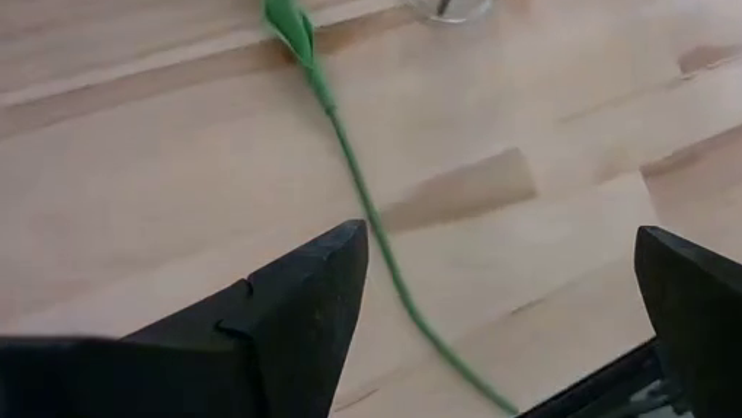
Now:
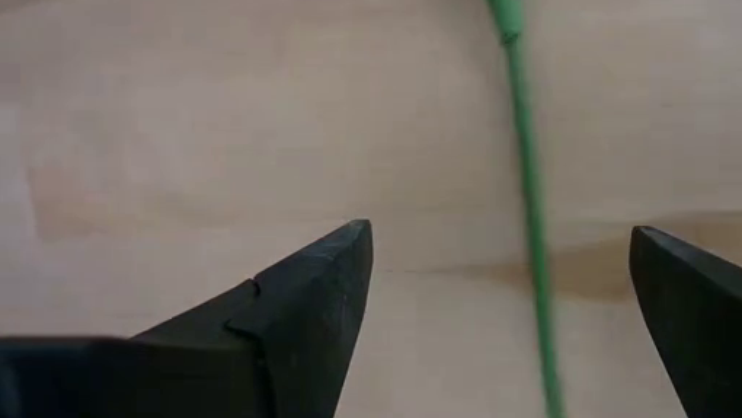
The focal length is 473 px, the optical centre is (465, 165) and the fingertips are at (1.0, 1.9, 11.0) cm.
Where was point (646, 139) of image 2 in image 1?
[409, 143]
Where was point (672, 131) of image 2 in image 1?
[419, 138]
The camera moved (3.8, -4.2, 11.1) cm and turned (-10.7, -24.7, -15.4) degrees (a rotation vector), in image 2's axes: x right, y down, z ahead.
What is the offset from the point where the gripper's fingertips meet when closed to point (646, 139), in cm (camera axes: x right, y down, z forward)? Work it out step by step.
Match in image 1: (409, 143)
Lens distortion: small
Without the rotation = (409, 143) rotated by (10.7, 24.7, 15.4) degrees = (639, 63)
Disparity in y = 63 - 139 = -76 px
Pixels from centre = 63 - 165 = -102 px
Depth = (focal length × move down - pixels from centre × move ahead) / disparity = (473 × (-4.2) - (-102) × 11.1) / (-76) = (-1986.6 - (-1132.2)) / (-76) = -854.4 / (-76) = 11.2 cm
Right of the camera = (x - centre x) × depth / focal length = (646 - 465) × 11.2 / 473 = 4.3 cm
Down from the camera = (y - centre y) × depth / focal length = (139 - 165) × 11.2 / 473 = -0.6 cm
From the fingertips = (right, down, depth) - fingertips = (4.3, -0.6, 11.2) - (1.0, 1.9, 11.0) = (3.3, -2.5, 0.2) cm
Is that point where the fingertips would close? no
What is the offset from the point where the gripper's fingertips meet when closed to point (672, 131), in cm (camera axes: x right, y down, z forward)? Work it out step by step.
Match in image 1: (419, 138)
Lens distortion: small
Without the rotation = (419, 138) rotated by (10.7, 24.7, 15.4) degrees = (652, 60)
Disparity in y = 60 - 131 = -71 px
Pixels from centre = 60 - 165 = -105 px
Depth = (focal length × move down - pixels from centre × move ahead) / disparity = (473 × (-4.2) - (-105) × 11.1) / (-71) = (-1986.6 - (-1165.5)) / (-71) = -821.1 / (-71) = 11.6 cm
Right of the camera = (x - centre x) × depth / focal length = (672 - 465) × 11.6 / 473 = 5.1 cm
Down from the camera = (y - centre y) × depth / focal length = (131 - 165) × 11.6 / 473 = -0.8 cm
From the fingertips = (right, down, depth) - fingertips = (5.1, -0.8, 11.6) - (1.0, 1.9, 11.0) = (4.1, -2.7, 0.6) cm
Is that point where the fingertips would close? no
